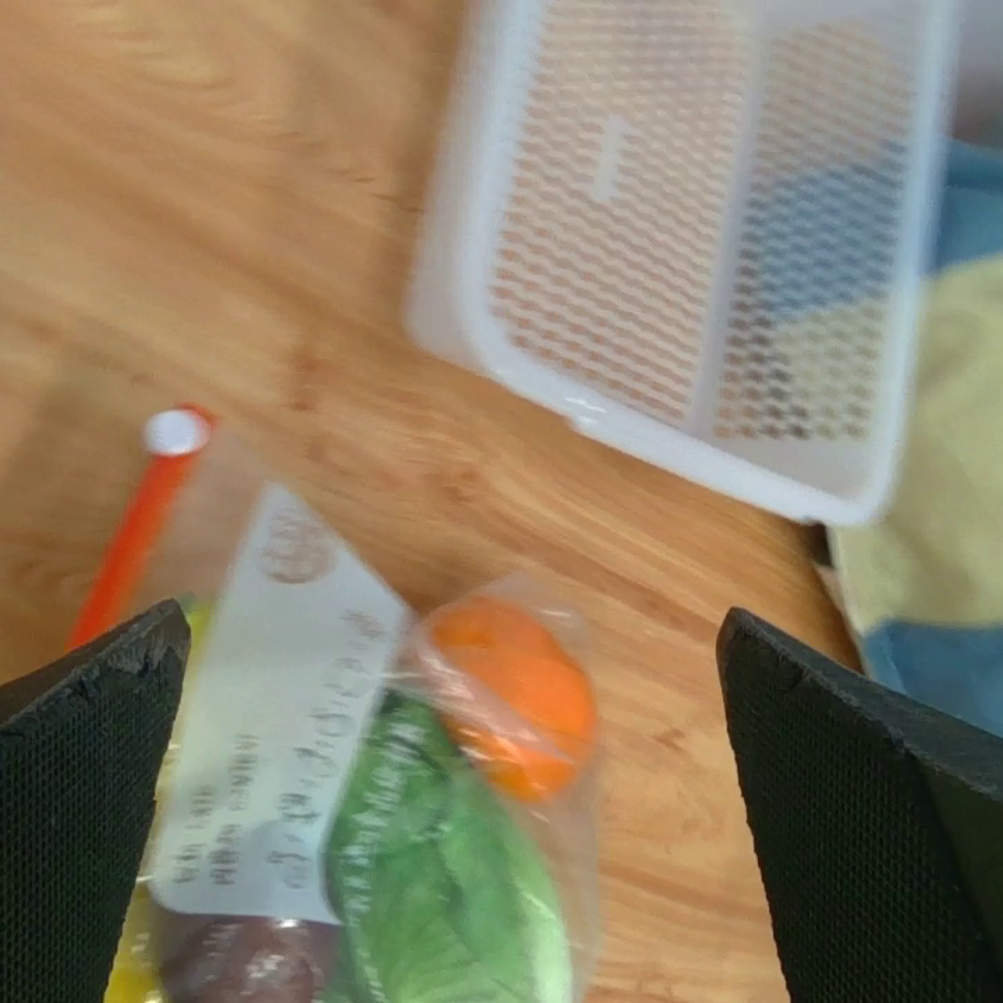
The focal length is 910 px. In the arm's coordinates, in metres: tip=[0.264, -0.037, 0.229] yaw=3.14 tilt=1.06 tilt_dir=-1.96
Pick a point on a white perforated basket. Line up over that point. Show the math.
White perforated basket: pixel (681, 213)
Going straight down, the gripper lands at: (113, 591)
Offset right in the picture ~ 0.293 m
Offset up in the picture ~ 0.209 m
Picture right, in the arm's axes = (cos(yaw), sin(yaw)) = (cos(3.14), sin(3.14)) = (-1.000, 0.002)
Picture up, in the arm's axes = (-sin(yaw), cos(yaw)) = (-0.002, -1.000)
Move = offset right * picture right + offset up * picture up = 0.293 * (-1.000, 0.002) + 0.209 * (-0.002, -1.000) = (-0.293, -0.208) m
Goal = tip + move = (0.264, -0.037) + (-0.293, -0.208) = (-0.029, -0.245) m
Distance to move = sqrt((-0.293)**2 + (-0.208)**2) = 0.359 m
Already lined up (within 0.02 m)? 0.359 >= 0.02, so no
